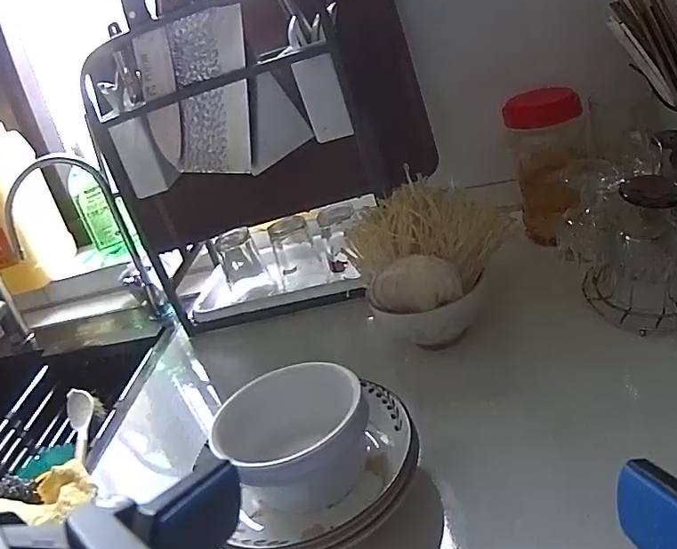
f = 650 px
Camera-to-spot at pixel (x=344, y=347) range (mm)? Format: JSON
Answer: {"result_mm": 696}
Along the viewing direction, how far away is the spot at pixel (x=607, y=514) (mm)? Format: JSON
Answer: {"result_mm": 405}
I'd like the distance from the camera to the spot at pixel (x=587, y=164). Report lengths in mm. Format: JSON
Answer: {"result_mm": 578}
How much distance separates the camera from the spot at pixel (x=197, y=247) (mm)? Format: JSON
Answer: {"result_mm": 879}
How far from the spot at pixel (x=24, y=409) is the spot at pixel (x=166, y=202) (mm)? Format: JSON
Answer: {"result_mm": 377}
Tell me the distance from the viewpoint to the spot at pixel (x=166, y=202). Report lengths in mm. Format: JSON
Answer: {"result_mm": 823}
